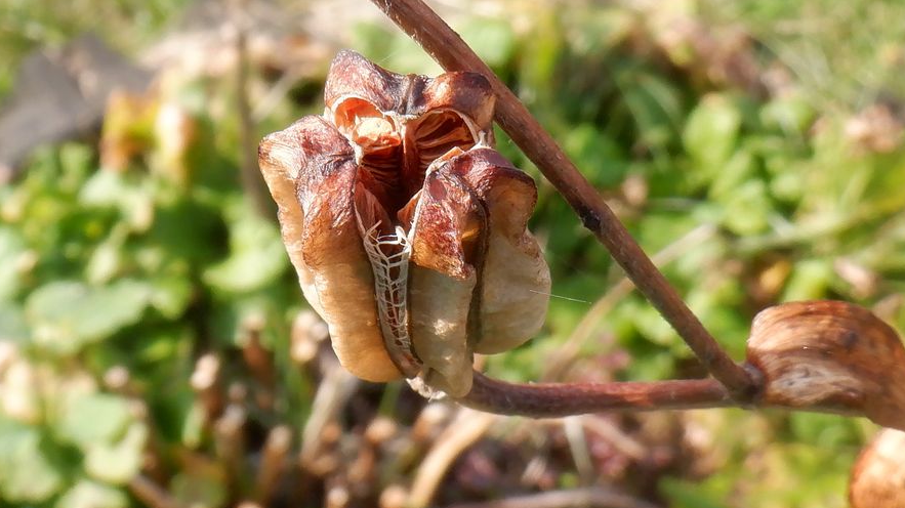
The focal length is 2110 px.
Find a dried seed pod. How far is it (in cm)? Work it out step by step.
Pixel: (408, 225)
Edge pixels: (341, 53), (467, 389)
Size in pixels = sqrt((467 - 341)^2 + (389 - 53)^2) = 359 px
Actual size ≈ 4.1 cm
Depth = focal length * actual size / size in pixels = 2110 * 4.1 / 359 = 24.1 cm
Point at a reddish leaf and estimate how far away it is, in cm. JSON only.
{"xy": [839, 365], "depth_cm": 27.9}
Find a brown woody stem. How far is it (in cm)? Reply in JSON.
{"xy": [458, 59], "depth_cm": 23.3}
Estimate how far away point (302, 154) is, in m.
0.237
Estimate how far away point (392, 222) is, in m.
0.241
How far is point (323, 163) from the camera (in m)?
0.235
